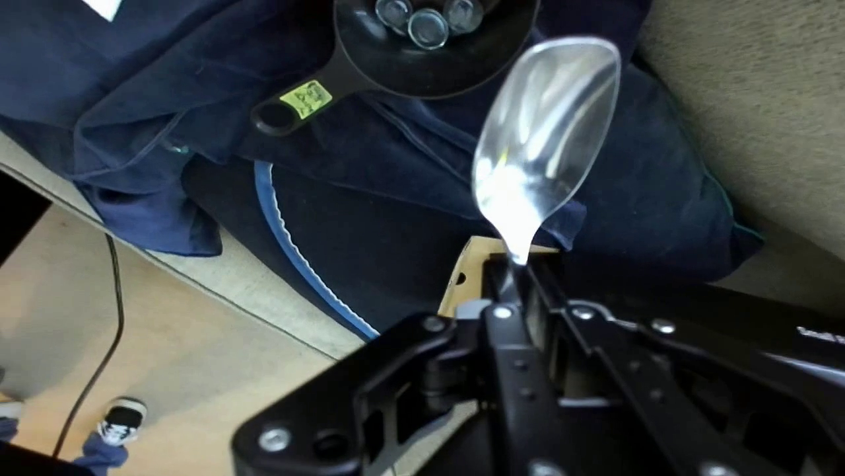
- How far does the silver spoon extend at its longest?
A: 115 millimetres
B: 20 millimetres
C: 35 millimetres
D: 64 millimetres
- D
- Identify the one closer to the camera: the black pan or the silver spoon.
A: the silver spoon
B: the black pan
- A
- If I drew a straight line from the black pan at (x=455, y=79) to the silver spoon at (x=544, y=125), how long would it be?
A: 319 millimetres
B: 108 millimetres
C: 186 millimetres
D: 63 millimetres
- B
